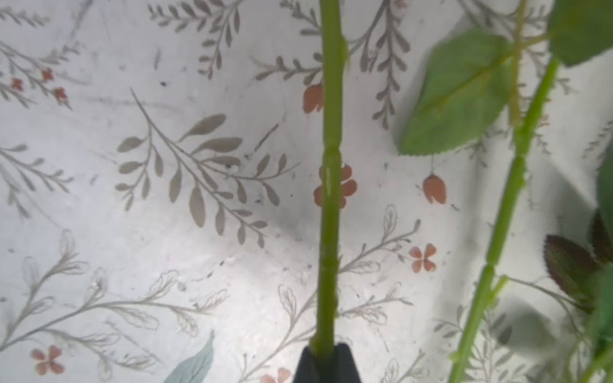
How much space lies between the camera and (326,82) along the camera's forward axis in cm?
11.5

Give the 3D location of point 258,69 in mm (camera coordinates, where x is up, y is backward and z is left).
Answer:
(41, -116, 17)

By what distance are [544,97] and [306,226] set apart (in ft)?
0.334

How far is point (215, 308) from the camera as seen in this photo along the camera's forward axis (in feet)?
0.429

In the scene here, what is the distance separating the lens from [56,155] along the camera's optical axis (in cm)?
11.9

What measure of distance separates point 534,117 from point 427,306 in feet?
0.267

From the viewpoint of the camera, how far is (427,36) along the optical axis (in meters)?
0.115

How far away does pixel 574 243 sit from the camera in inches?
5.11

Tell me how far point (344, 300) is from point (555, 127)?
0.343 feet

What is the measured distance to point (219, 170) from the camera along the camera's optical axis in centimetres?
12.2

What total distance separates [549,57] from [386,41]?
0.063 m

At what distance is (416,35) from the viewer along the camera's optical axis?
0.115 metres

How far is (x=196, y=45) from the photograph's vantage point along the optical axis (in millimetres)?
114

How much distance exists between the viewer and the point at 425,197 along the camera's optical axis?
12.6cm

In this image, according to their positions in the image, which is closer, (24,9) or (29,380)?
(24,9)

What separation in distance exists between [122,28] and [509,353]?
191mm

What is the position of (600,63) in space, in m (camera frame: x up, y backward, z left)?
(0.046, -0.118, -0.114)

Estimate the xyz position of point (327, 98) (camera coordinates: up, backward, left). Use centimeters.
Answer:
(3.1, -11.5, -0.8)

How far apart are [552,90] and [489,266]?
69 mm
